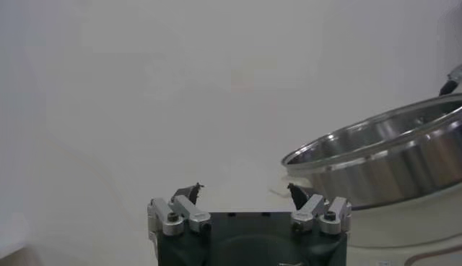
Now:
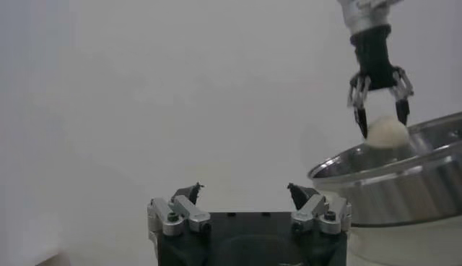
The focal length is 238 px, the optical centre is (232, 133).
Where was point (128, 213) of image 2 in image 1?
[101, 203]
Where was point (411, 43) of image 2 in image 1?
[385, 33]
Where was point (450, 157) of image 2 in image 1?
[413, 142]
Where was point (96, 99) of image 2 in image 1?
[62, 84]
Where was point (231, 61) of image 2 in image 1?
[207, 46]
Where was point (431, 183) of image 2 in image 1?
[395, 166]
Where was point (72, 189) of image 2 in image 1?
[39, 180]
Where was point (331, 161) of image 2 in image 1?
[305, 148]
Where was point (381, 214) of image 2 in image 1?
[349, 198]
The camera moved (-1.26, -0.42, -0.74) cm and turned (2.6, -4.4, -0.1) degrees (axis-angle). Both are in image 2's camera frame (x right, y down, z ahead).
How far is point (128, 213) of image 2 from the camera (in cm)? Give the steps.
In image 1: (101, 203)
Lens distortion: small
With the camera's turn undone = (101, 203) rotated by (-2.6, 4.4, 0.1) degrees = (122, 212)
Parallax in x = 122 − 128 = -6 px, too small to triangulate
Depth ≈ 60.7 cm
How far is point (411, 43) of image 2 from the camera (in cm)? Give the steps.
In image 1: (385, 33)
Lens distortion: small
With the camera's turn undone = (385, 33) rotated by (-2.6, 4.4, 0.1) degrees = (409, 41)
Parallax in x = 409 − 411 = -2 px, too small to triangulate
Depth ≈ 73.9 cm
